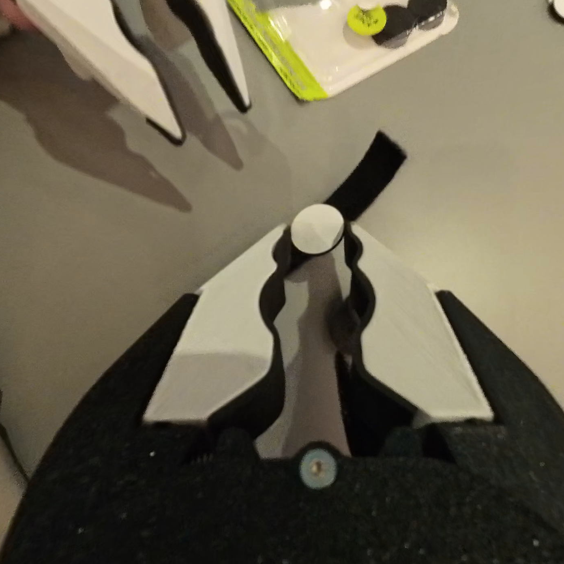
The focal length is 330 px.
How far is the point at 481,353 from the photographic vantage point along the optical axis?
7.1 cm

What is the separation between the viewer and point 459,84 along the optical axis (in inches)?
7.37

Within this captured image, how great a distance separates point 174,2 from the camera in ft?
0.454

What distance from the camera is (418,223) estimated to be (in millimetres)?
176

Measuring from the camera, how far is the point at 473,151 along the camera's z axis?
0.584 feet

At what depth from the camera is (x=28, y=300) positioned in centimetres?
20.6

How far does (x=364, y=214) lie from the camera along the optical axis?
183 millimetres

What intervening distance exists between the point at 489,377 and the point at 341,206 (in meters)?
0.132

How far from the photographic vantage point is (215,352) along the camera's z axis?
7.9 cm

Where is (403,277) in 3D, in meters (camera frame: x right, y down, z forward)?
(0.038, -0.002, 0.096)

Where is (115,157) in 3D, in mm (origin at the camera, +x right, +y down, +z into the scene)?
(-102, -80, 215)

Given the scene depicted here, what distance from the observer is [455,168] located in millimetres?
178

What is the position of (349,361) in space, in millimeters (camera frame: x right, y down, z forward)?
(37, 40, 170)
